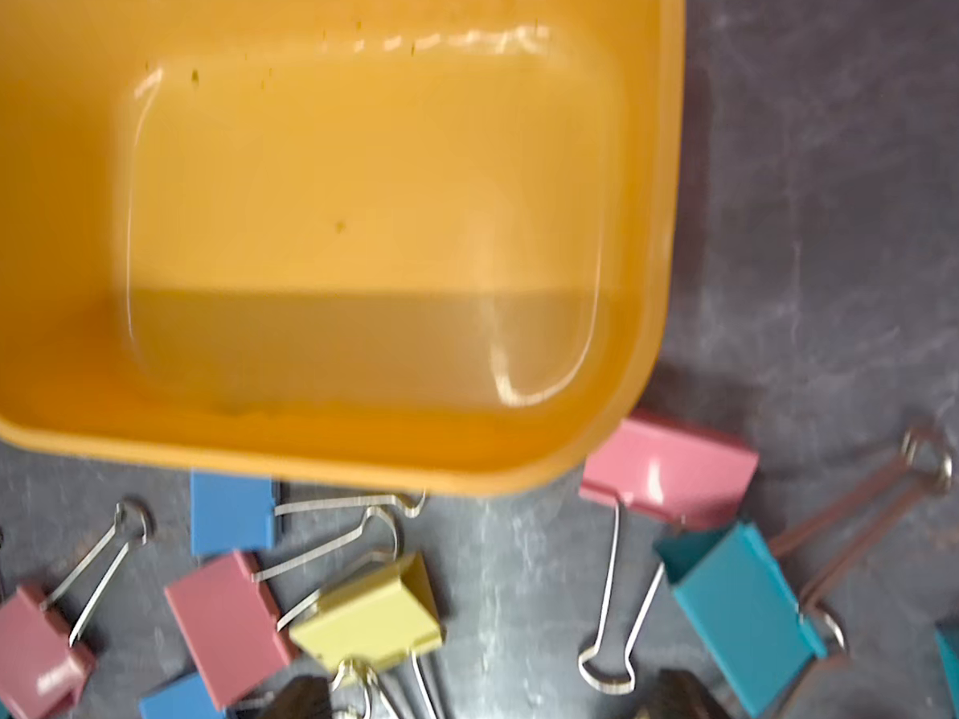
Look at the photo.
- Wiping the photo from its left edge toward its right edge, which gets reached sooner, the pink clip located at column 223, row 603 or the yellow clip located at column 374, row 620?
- the pink clip
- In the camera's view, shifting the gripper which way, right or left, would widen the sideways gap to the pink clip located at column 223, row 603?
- right
